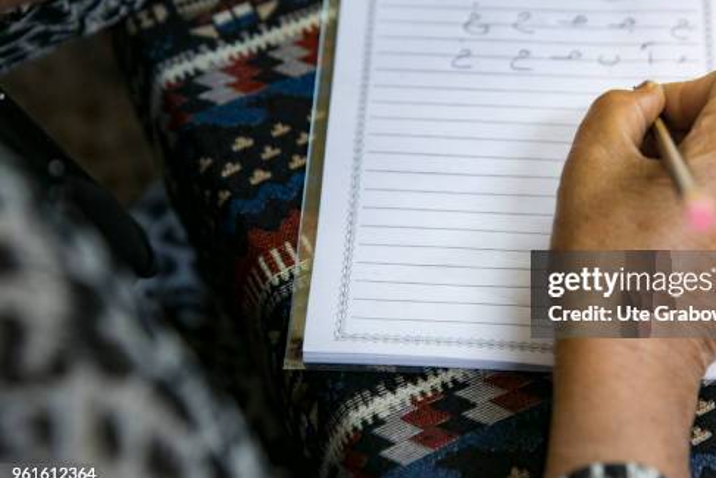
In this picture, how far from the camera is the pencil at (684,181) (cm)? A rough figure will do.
50

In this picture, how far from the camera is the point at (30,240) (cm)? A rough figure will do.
44

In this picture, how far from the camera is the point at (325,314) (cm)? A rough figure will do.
55

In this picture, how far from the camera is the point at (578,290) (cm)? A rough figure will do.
52

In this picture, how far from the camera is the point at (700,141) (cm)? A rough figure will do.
52

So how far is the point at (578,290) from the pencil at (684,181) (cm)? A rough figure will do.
6

